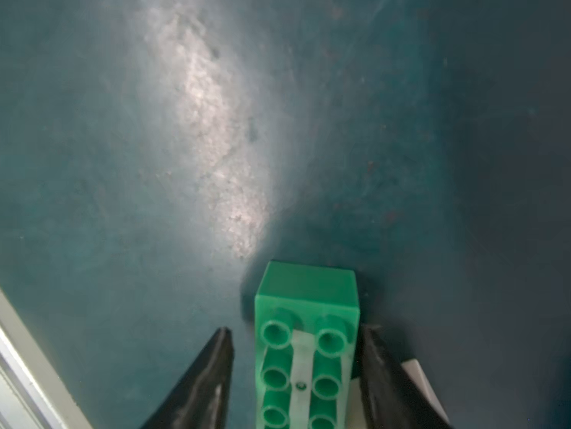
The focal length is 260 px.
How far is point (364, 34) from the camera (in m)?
0.077
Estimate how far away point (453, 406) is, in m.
0.109
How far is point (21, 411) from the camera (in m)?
0.145
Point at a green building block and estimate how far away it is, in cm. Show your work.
Location: (306, 303)
Opposite edges: (255, 345), (355, 345)
Apparent size = 355 - 255 = 100 px
True size ≈ 3.3 cm
Distance = focal length * true size / apparent size = 260 * 3.3 / 100 = 8.6 cm
